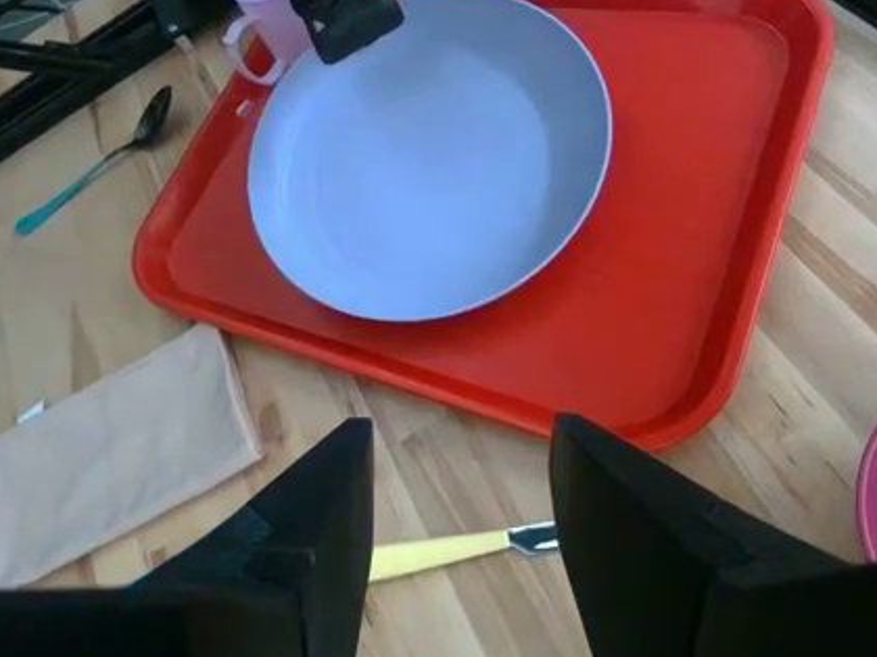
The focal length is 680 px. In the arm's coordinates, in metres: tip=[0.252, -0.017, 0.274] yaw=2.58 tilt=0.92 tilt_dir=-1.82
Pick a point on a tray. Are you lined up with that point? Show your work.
Tray: pixel (612, 343)
Spot straight below the gripper: (628, 613)
Offset right in the picture ≈ 0.015 m (as if seen from straight overhead; perspective puts the point's pixel left of the landing spot)
Offset up in the picture ≈ 0.147 m
Picture right, in the arm's axes = (cos(yaw), sin(yaw)) = (cos(2.58), sin(2.58)) = (-0.846, 0.533)
Picture up, in the arm's axes = (-sin(yaw), cos(yaw)) = (-0.533, -0.846)
Move = offset right × picture right + offset up × picture up = 0.015 × (-0.846, 0.533) + 0.147 × (-0.533, -0.846) = (-0.091, -0.116) m
Goal = tip + move = (0.252, -0.017) + (-0.091, -0.116) = (0.161, -0.133) m
Length of the move = √((-0.091)² + (-0.116)²) = 0.147 m
Lined up (within 0.02 m)? 0.147 ≥ 0.02, so no
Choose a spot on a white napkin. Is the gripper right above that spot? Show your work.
White napkin: pixel (147, 439)
Spot straight below the gripper: (628, 613)
Offset right in the picture ≈ -0.309 m
Offset up in the picture ≈ 0.125 m
Picture right, in the arm's axes = (cos(yaw), sin(yaw)) = (cos(2.58), sin(2.58)) = (-0.846, 0.533)
Picture up, in the arm's axes = (-sin(yaw), cos(yaw)) = (-0.533, -0.846)
Move = offset right × picture right + offset up × picture up = -0.309 × (-0.846, 0.533) + 0.125 × (-0.533, -0.846) = (0.195, -0.270) m
Goal = tip + move = (0.252, -0.017) + (0.195, -0.270) = (0.447, -0.287) m
Length of the move = √(0.195² + (-0.270)²) = 0.333 m
Lined up (within 0.02 m)? 0.333 ≥ 0.02, so no
